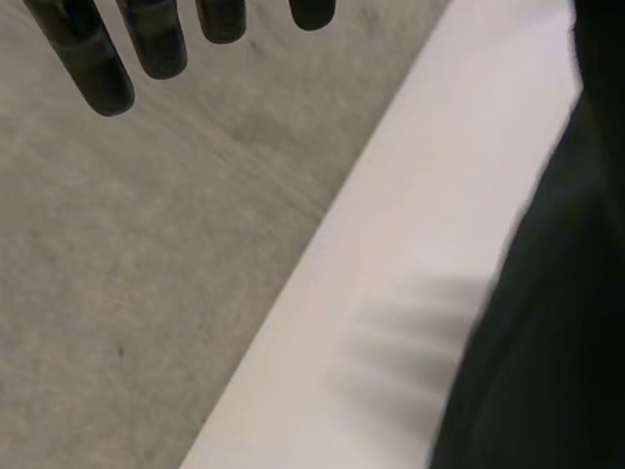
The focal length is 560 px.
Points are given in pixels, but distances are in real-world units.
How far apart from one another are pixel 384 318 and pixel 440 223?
7.7 cm

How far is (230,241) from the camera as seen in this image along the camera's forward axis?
53.5 cm

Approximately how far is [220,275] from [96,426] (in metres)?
0.168

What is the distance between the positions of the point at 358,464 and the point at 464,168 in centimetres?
21.5

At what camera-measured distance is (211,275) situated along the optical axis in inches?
20.73

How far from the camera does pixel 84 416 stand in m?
0.479

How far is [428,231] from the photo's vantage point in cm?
39.2

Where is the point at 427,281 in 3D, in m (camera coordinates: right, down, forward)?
(0.073, 0.030, 0.355)

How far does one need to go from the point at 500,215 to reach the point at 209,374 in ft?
1.031

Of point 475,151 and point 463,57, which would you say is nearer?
point 475,151

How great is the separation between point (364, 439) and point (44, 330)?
300mm

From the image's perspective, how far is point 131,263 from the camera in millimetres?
499

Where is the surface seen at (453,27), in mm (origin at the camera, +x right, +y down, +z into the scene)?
(149, -219, 589)

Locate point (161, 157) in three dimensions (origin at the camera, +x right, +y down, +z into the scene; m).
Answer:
(-0.136, -0.070, 0.513)

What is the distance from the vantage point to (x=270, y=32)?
559 mm

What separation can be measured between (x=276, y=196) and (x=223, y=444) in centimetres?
23.4

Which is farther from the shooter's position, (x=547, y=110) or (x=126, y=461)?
(x=126, y=461)

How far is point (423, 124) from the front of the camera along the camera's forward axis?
50.6 cm

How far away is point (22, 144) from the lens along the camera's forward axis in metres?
0.469

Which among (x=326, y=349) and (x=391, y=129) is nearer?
(x=326, y=349)

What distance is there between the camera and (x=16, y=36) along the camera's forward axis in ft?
1.542
